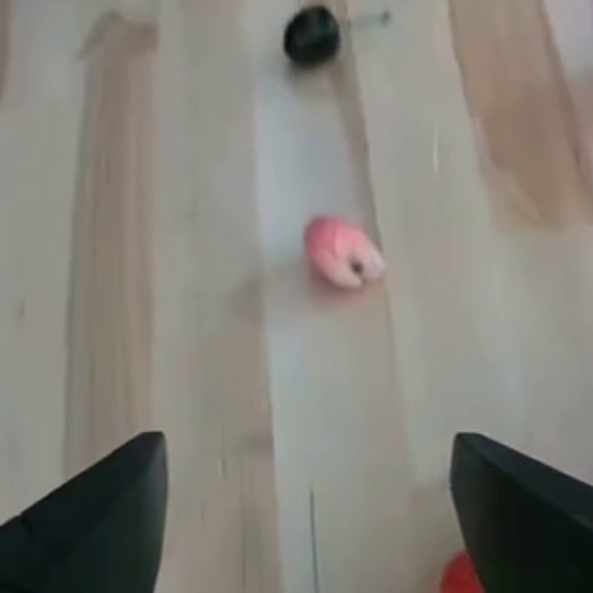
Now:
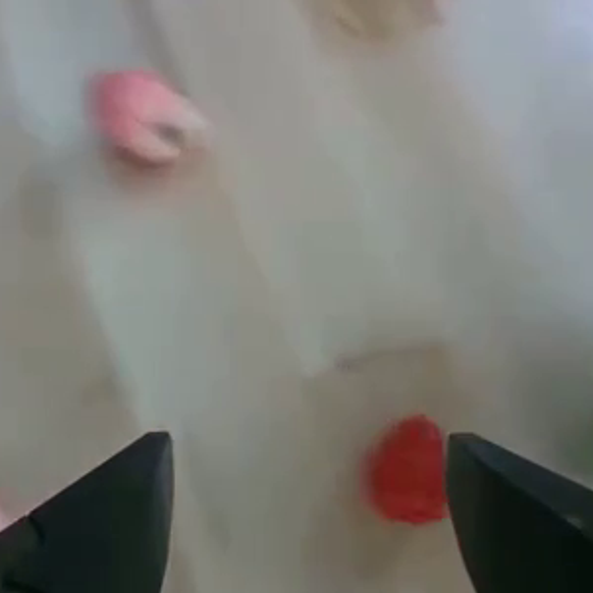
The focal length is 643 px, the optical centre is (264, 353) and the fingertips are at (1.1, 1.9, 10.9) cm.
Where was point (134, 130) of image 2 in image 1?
[330, 262]
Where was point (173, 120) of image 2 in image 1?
[361, 260]
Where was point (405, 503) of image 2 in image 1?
out of view
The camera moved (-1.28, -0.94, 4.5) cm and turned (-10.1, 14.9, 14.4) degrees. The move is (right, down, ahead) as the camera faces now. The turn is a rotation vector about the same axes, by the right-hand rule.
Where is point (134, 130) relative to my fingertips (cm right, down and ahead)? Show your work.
In image 1: (330, 262)
Lens distortion: small
Corrected for the turn = (330, 262) rotated by (10.1, -14.9, -14.4) degrees = (121, 148)
Shift in y = 148 - 130 = 18 px
Pixels from centre = 148 - 353 = -205 px
Depth = (focal length * move down - pixels from centre * move ahead) / shift = (643 * (-0.94) - (-205) * 4.5) / 18 = (-604.42 - (-922.5)) / 18 = 318.08 / 18 = 17.7 cm
Right of the camera = (x - centre x) * depth / focal length = (134 - 264) * 17.7 / 643 = -3.6 cm
Down from the camera = (y - centre y) * depth / focal length = (130 - 353) * 17.7 / 643 = -6.1 cm
Offset = (right, down, depth) - fingertips = (-3.6, -6.1, 17.7) - (1.1, 1.9, 10.9) = (-4.7, -8.0, 6.8) cm
Between the fingers? no
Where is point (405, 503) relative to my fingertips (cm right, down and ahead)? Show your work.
In image 1: out of view, so can't triangulate
Depth ≈ 16.2 cm
Right of the camera = (x - centre x) * depth / focal length = (405 - 264) * 16.2 / 643 = 3.6 cm
Down from the camera = (y - centre y) * depth / focal length = (503 - 353) * 16.2 / 643 = 3.8 cm
Offset = (right, down, depth) - fingertips = (3.6, 3.8, 16.2) - (1.1, 1.9, 10.9) = (2.5, 1.9, 5.3) cm
Between the fingers? no
